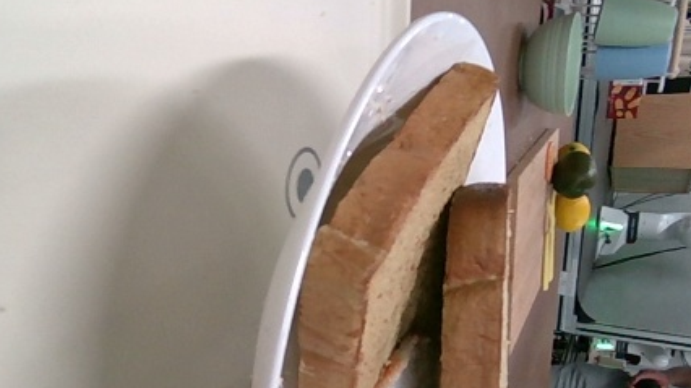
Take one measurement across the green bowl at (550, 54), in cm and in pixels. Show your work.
True size ~ 10.4 cm
Edges: (547, 110), (553, 17)
Apparent size = sqrt((553 - 547)**2 + (110 - 17)**2) = 93 px
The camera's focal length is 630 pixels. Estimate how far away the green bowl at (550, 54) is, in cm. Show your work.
Distance = focal length * true size / apparent size = 630 * 10.4 / 93 = 70.5 cm
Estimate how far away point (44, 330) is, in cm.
17.5
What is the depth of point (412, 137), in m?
0.171
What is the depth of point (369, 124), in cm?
17.2
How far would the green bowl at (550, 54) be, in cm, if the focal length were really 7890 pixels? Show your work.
Distance = focal length * true size / apparent size = 7890 * 10.4 / 93 = 882.3 cm
